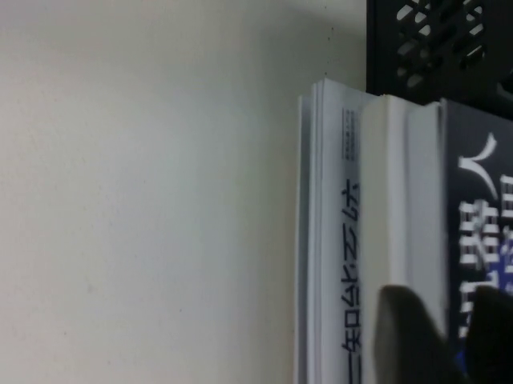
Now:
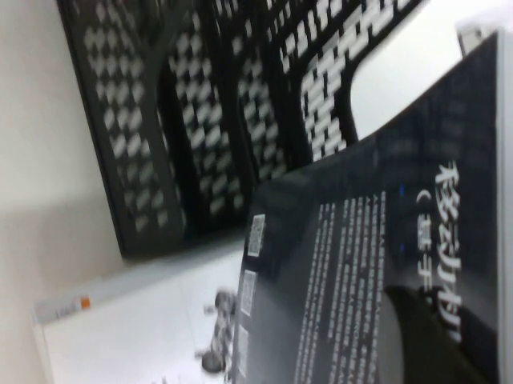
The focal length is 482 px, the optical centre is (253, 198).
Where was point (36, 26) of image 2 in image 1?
out of view
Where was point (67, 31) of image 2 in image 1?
out of view
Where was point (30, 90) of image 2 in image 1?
out of view
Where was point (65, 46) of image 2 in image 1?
out of view
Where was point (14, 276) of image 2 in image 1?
[254, 111]
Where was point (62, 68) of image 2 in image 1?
out of view
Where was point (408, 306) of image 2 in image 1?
on the gripper
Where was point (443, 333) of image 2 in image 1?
on the gripper
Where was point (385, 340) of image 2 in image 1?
on the gripper
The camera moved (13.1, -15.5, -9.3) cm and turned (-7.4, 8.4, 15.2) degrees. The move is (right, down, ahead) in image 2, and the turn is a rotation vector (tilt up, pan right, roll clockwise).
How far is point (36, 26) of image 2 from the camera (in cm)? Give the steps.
Same point in image 1: out of view, so can't triangulate
Depth ≈ 45.9 cm
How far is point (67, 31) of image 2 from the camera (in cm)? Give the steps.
Same point in image 1: out of view, so can't triangulate
Depth ≈ 47.0 cm
